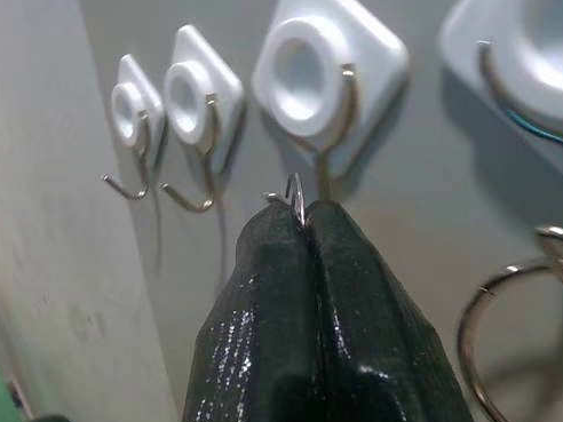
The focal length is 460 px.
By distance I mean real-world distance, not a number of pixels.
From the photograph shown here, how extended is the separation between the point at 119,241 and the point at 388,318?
247 millimetres

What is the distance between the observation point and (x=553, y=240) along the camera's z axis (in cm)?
8.3

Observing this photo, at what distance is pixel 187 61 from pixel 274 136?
46 mm

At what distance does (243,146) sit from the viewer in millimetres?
153

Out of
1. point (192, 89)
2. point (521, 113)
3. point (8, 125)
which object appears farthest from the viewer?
point (8, 125)

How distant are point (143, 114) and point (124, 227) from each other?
96 millimetres

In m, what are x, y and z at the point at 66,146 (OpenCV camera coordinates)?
(-0.150, -0.045, 0.315)

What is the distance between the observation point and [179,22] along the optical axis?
0.161 metres

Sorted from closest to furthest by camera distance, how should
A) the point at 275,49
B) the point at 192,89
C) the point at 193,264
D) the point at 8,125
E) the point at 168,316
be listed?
the point at 275,49 → the point at 192,89 → the point at 193,264 → the point at 168,316 → the point at 8,125

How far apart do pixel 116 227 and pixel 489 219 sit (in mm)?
235

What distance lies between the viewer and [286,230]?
0.263 ft

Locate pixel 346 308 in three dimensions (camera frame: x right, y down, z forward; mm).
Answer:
(9, 13, 64)

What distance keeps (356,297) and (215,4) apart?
0.372 feet

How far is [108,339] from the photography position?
0.372 meters

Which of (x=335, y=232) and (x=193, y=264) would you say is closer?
(x=335, y=232)

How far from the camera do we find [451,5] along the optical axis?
0.087 metres

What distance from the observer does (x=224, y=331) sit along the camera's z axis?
6.1cm

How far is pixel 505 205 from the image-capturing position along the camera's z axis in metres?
0.090

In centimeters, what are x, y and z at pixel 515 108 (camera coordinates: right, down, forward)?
(3.9, -1.7, 7.7)

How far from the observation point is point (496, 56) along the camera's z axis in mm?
77

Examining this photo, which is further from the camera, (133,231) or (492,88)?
(133,231)

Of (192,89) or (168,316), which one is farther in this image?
(168,316)

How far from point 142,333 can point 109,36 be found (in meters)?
0.183
